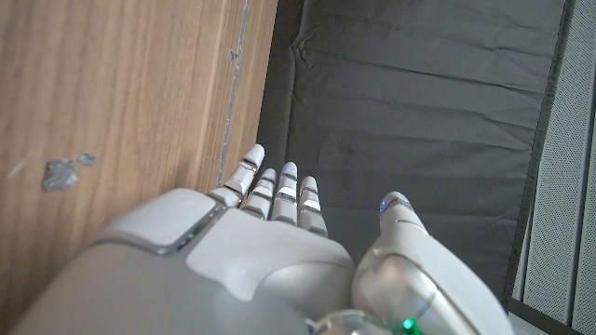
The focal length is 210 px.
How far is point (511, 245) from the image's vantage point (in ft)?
2.057

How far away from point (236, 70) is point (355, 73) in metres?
0.382

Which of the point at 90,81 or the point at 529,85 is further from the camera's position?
the point at 529,85

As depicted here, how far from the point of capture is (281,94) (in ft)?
1.821

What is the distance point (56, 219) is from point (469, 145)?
31.01 inches

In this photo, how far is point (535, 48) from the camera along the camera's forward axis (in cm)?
59.9

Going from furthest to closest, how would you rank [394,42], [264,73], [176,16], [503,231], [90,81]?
[503,231], [394,42], [264,73], [176,16], [90,81]

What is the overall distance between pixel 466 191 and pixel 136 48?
76.2 cm

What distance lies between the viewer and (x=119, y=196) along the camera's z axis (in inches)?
4.73

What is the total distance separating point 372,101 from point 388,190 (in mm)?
233

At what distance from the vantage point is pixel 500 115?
1.978 feet

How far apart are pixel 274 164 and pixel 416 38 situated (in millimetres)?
510

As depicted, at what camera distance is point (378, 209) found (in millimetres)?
586

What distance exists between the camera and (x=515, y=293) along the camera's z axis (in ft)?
3.737

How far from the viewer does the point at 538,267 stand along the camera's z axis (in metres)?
1.049

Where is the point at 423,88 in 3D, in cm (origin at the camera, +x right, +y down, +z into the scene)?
(34.1, -22.3, 58.1)

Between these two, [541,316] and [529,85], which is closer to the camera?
[529,85]

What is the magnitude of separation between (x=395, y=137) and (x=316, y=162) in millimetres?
233

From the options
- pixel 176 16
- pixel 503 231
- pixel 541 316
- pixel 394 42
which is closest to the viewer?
pixel 176 16

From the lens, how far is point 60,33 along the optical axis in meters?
0.079

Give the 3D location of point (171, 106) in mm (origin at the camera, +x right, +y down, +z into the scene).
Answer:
(-98, -48, 156)

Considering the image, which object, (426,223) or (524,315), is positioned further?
(524,315)

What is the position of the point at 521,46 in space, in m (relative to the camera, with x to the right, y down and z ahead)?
(0.631, -0.340, 0.595)
